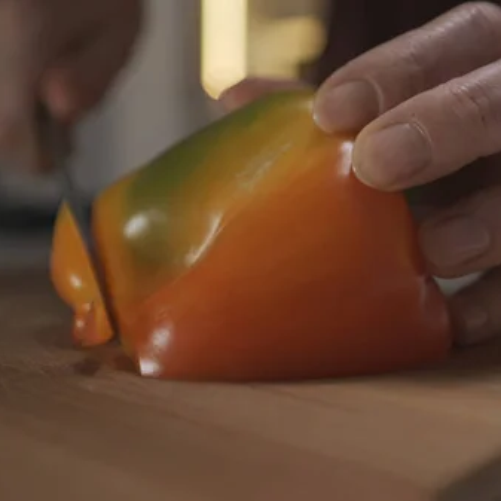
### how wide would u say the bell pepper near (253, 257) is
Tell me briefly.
The bell pepper near (253, 257) is roughly 82 mm across.

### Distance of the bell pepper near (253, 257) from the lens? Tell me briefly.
The bell pepper near (253, 257) sits 348 mm from the camera.

